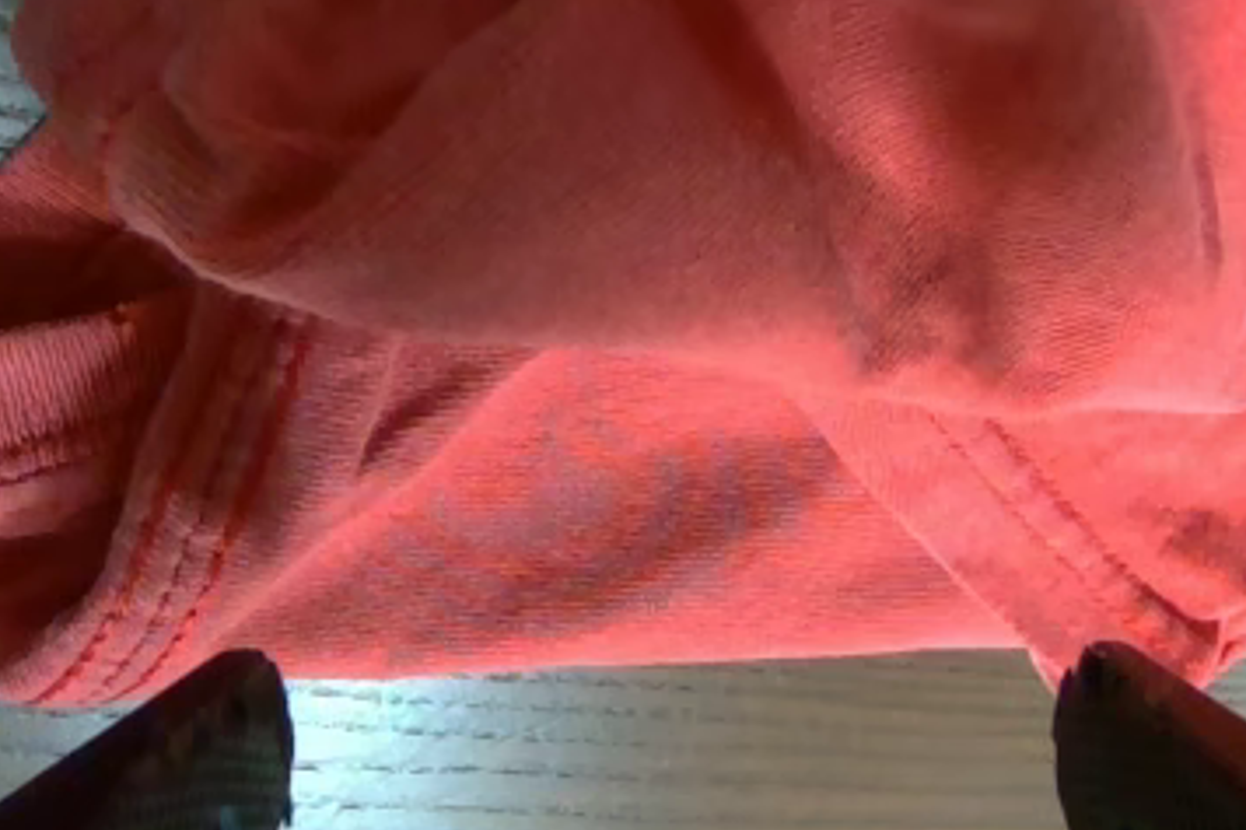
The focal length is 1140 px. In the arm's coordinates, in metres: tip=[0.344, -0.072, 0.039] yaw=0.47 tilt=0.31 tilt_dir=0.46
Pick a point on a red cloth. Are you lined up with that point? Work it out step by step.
Red cloth: pixel (915, 190)
Where the gripper would land: (555, 440)
Error right in the image ≈ 0.032 m
Error up in the image ≈ 0.034 m
Image right, in the arm's axes = (cos(yaw), sin(yaw)) = (cos(0.47), sin(0.47)) = (0.892, 0.453)
Image up, in the arm's axes = (-sin(yaw), cos(yaw)) = (-0.453, 0.892)
Move = error right × image right + error up × image up = 0.032 × (0.892, 0.453) + 0.034 × (-0.453, 0.892) = (0.013, 0.045) m
Target = tip + move = (0.344, -0.072) + (0.013, 0.045) = (0.357, -0.027) m
Length of the move = √(0.013² + 0.045²) = 0.047 m
Lined up (within 0.02 m)? 0.047 ≥ 0.02, so no
